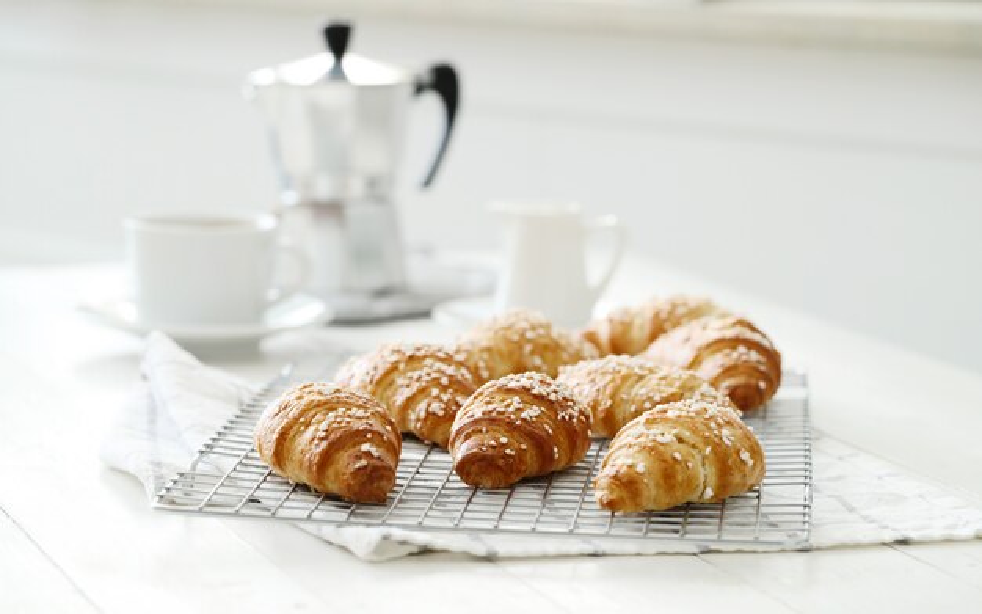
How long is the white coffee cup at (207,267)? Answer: 0.11 m
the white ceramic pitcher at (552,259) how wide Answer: 0.08 m
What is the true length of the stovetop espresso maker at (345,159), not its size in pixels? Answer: 0.19 m
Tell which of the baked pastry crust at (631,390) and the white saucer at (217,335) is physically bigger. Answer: the white saucer
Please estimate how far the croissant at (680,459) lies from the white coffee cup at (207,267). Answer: 0.45 m
